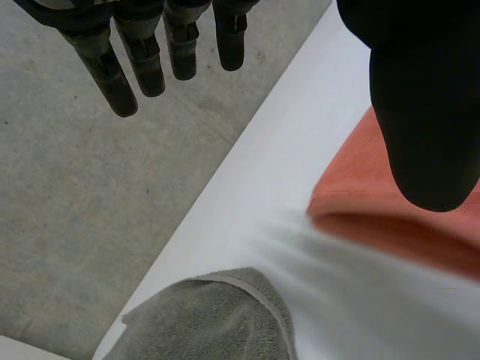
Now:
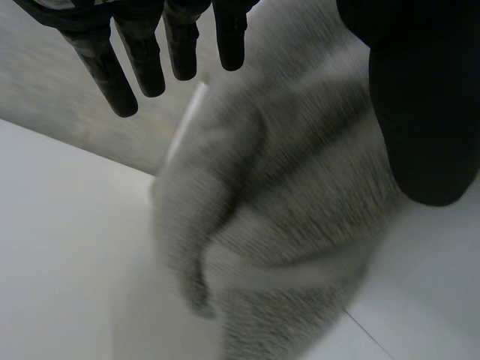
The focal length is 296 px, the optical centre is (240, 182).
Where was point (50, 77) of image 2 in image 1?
[11, 279]
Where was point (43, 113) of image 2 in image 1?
out of view
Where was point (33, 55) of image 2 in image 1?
[2, 263]
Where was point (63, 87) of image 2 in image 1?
[20, 286]
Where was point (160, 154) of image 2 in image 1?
[94, 341]
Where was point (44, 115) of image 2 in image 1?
out of view
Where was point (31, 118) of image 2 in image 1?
out of view
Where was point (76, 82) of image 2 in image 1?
[32, 282]
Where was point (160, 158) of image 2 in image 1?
[93, 344]
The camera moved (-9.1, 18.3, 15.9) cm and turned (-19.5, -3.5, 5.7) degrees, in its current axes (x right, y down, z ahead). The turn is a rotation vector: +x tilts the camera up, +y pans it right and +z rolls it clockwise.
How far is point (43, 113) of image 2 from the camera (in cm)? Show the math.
Match in image 1: out of view, so can't triangulate
Depth: about 45.0 cm
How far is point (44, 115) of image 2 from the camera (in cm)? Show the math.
Match in image 1: out of view, so can't triangulate
Depth: about 45.2 cm
